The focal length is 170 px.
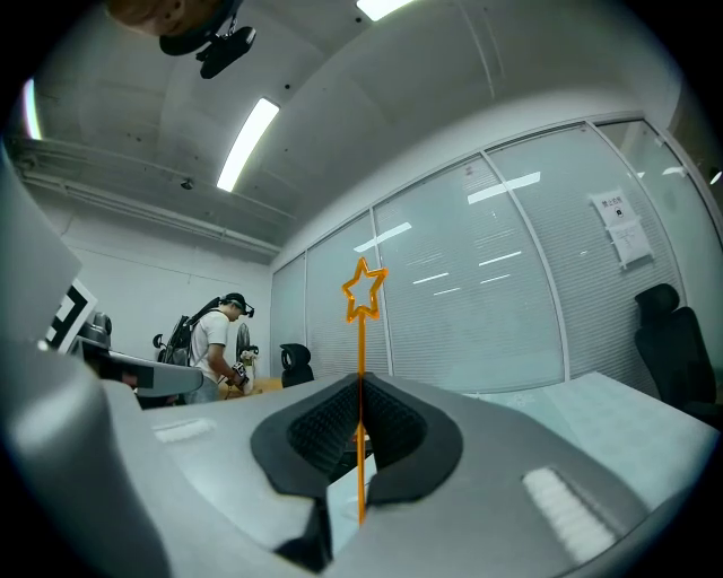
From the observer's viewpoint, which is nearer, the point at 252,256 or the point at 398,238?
the point at 398,238

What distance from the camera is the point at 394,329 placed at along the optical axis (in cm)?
124.4

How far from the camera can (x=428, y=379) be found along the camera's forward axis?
1010mm

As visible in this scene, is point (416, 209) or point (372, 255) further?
point (372, 255)

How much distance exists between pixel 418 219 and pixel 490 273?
0.689 metres

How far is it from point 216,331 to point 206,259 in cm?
228.7

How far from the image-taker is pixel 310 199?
2.528 m

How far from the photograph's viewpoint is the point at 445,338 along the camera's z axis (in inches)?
39.53

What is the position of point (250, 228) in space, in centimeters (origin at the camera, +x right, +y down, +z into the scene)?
(-206.8, -113.8, 277.6)

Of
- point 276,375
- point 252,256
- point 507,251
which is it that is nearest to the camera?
point 507,251

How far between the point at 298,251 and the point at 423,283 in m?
1.923

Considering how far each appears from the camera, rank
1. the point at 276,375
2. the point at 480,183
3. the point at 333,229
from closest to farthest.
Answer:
1. the point at 480,183
2. the point at 333,229
3. the point at 276,375

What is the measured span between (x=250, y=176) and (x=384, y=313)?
301.9cm

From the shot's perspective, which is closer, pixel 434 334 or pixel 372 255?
pixel 434 334

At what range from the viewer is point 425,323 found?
1.107m

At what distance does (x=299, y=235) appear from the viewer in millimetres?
2496

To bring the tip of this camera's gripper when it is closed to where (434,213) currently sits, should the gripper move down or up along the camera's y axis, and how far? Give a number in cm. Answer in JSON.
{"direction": "up", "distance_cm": 63.7}

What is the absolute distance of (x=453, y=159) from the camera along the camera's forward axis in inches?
44.05

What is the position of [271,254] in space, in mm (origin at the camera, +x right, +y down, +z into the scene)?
(-1649, -645, 2922)

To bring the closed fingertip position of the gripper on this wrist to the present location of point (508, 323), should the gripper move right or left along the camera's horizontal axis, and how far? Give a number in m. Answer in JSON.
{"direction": "right", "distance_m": 0.844}

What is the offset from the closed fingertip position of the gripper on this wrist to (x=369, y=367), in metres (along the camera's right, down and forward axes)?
(0.079, 0.580, 1.209)

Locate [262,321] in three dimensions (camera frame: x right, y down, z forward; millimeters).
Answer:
(-1656, 535, 2631)

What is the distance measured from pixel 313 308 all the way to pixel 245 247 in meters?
1.799

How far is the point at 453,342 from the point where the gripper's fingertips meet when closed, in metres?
1.076

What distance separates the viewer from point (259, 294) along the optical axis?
2749 millimetres

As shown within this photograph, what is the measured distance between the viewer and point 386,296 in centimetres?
134.3

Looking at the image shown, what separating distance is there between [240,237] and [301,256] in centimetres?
109.9
